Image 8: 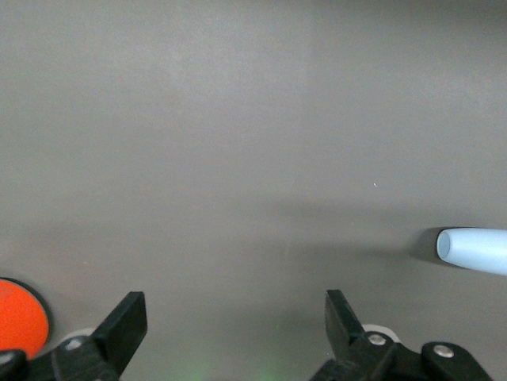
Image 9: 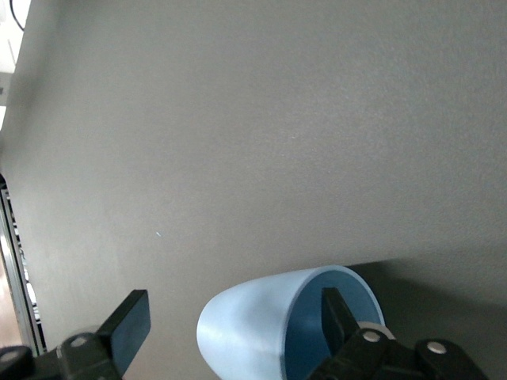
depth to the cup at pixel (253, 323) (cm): 15.0
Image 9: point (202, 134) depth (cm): 26.5
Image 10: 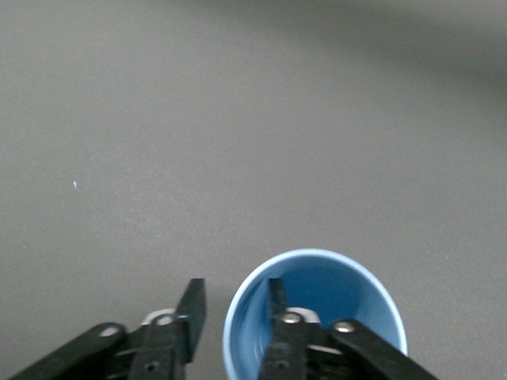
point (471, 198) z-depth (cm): 27.8
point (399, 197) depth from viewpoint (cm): 27.9
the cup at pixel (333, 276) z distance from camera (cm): 19.1
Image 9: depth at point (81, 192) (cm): 50.6
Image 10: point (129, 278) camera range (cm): 25.0
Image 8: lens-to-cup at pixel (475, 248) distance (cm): 48.5
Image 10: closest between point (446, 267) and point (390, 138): point (446, 267)
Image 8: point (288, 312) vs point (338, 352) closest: point (338, 352)
